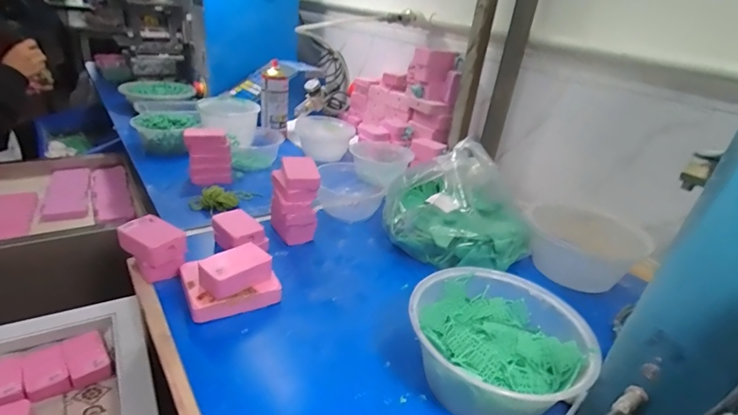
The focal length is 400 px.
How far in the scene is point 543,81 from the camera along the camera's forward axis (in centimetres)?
78.4

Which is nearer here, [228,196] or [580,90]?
[228,196]

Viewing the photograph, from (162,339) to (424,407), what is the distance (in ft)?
0.889

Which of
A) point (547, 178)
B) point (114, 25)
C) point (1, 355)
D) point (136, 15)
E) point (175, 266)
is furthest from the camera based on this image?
point (114, 25)

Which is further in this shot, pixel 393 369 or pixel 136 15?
pixel 136 15

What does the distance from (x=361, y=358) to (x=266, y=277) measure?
0.143 m

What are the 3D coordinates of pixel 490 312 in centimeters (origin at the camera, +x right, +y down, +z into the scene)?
(12.8, 11.0, 42.5)

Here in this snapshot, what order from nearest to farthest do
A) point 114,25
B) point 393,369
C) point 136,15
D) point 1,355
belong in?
point 393,369 → point 1,355 → point 136,15 → point 114,25

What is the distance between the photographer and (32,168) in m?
0.911

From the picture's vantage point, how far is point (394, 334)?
1.483 ft

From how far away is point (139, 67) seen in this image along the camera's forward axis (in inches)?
44.47

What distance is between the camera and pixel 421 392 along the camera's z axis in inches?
15.17

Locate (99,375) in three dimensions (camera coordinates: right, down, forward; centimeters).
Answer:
(-37.7, 23.4, 56.6)

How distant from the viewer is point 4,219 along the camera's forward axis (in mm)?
787

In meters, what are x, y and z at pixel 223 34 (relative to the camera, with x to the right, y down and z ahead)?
(-0.376, -0.447, 1.049)

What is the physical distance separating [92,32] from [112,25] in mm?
147

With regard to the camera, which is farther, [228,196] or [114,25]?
[114,25]

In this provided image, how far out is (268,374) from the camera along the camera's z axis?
38.5cm

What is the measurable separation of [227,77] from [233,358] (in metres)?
0.946

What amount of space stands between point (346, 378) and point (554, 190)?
24.15 inches

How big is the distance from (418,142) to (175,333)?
64.5 cm

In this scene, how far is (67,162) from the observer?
3.085 feet

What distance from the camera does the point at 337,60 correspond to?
4.113ft
